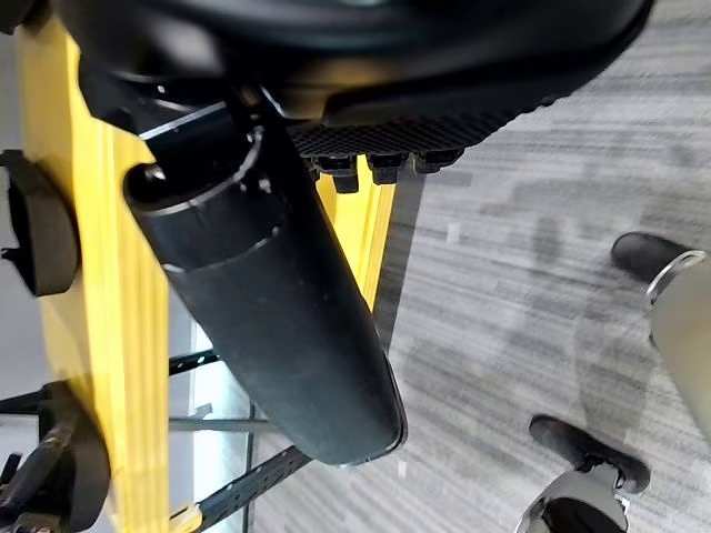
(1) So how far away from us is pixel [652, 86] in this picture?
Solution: 482 mm
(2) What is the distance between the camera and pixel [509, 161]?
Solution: 618 mm
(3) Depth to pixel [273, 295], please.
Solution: 65 mm
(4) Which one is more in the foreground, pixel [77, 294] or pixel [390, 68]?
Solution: pixel [390, 68]
